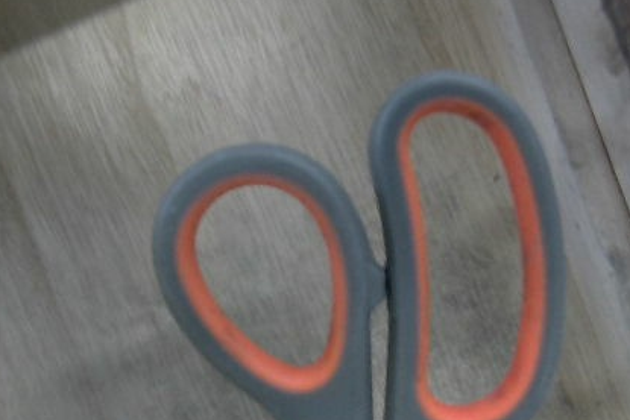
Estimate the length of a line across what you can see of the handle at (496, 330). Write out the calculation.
Actual size ≈ 3.4 cm
Endpoints: (391, 333), (561, 329)
Apparent size = sqrt((561 - 391)^2 + (333 - 329)^2) = 170 px
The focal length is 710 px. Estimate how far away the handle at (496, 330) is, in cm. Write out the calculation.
Distance = focal length * actual size / apparent size = 710 * 3.4 / 170 = 14.2 cm
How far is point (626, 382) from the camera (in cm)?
21.6
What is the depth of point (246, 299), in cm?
22.3
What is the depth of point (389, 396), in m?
0.14
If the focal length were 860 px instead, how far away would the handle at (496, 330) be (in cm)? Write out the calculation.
Distance = focal length * actual size / apparent size = 860 * 3.4 / 170 = 17.2 cm
